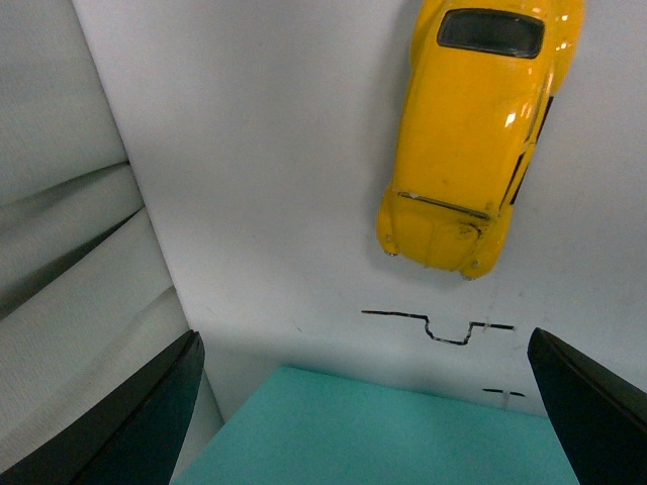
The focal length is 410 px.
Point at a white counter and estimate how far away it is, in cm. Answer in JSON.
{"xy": [274, 152], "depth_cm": 18.0}
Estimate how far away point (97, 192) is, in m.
0.202
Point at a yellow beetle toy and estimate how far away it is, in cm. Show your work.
Pixel: (475, 132)
Opposite edges: (404, 104), (536, 142)
Size in pixels = sqrt((536 - 404)**2 + (142 - 104)**2) = 137 px
Physical size ~ 4.0 cm
Depth = focal length * physical size / size in pixels = 410 * 4.0 / 137 = 12.0 cm
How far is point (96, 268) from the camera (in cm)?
19.6
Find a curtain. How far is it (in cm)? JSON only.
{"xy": [61, 202], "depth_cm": 18.6}
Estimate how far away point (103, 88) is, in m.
0.201
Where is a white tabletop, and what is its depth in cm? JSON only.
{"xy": [264, 202], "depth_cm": 19.6}
